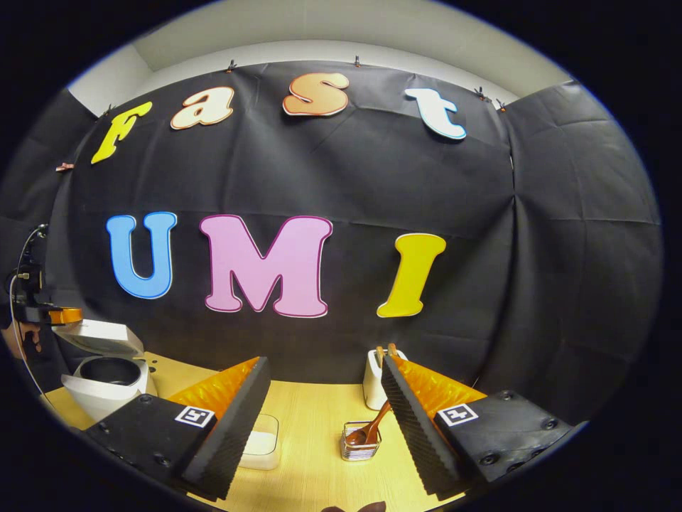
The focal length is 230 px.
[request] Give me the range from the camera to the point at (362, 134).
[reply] 57.5 cm.
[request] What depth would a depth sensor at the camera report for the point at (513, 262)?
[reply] 64.5 cm.
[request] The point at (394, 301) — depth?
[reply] 65.8 cm.
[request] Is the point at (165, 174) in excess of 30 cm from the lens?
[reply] Yes.
